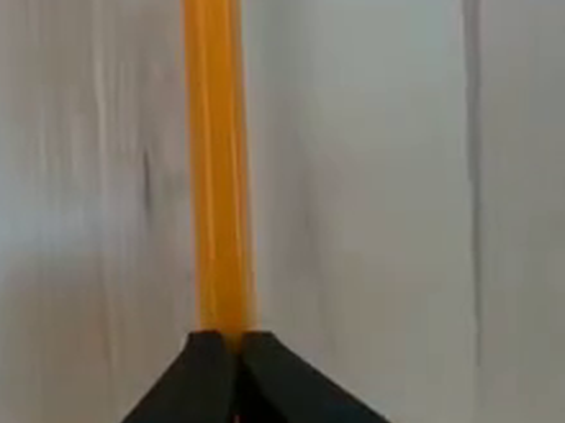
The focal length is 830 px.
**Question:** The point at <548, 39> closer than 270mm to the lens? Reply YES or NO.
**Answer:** YES.

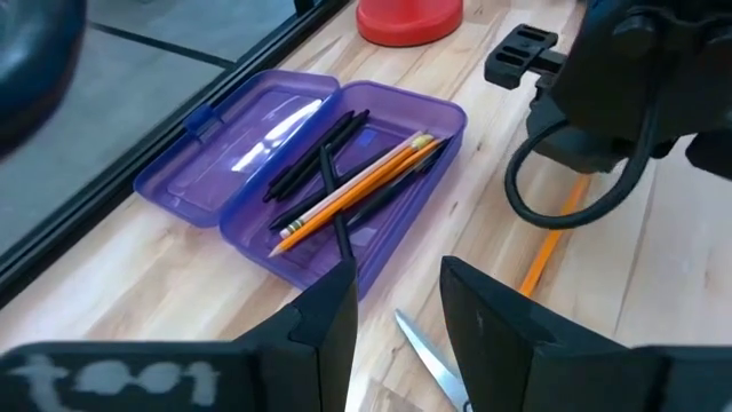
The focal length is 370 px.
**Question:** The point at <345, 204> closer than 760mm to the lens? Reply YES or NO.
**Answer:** YES.

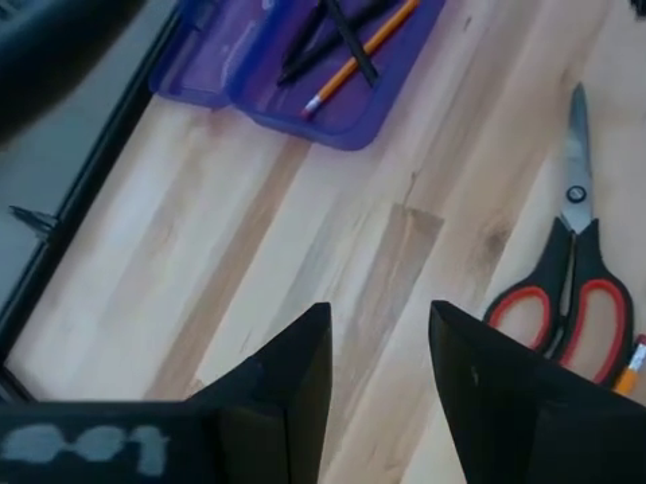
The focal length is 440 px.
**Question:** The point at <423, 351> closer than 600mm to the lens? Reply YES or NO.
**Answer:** YES.

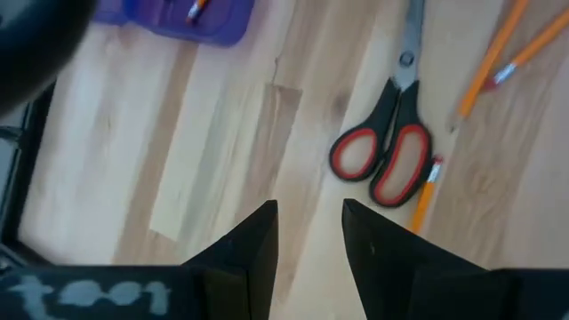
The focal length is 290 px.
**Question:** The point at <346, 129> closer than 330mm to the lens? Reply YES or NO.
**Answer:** YES.

